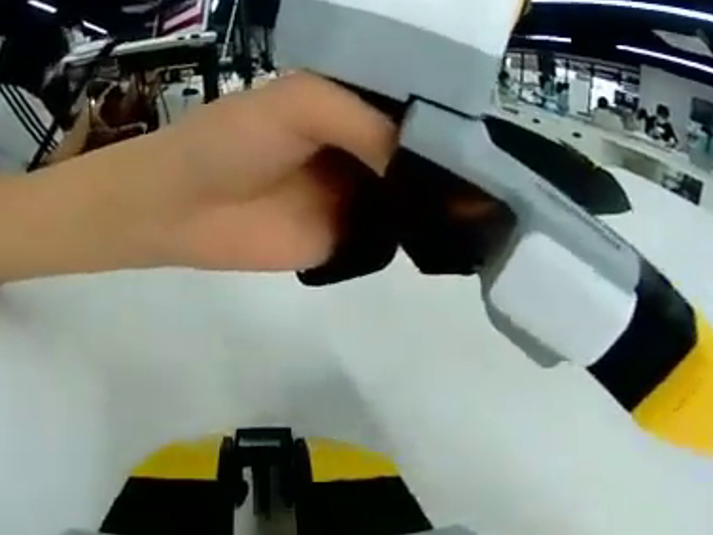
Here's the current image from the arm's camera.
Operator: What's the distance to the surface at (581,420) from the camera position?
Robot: 5.6 inches.
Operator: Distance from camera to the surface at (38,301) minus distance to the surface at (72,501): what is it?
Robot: 3.5 inches.
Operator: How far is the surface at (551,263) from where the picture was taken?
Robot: 2.9 inches.
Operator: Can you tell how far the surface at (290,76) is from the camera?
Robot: 4.1 inches.
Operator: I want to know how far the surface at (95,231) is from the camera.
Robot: 4.5 inches.
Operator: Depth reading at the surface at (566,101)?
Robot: 179.2 inches.
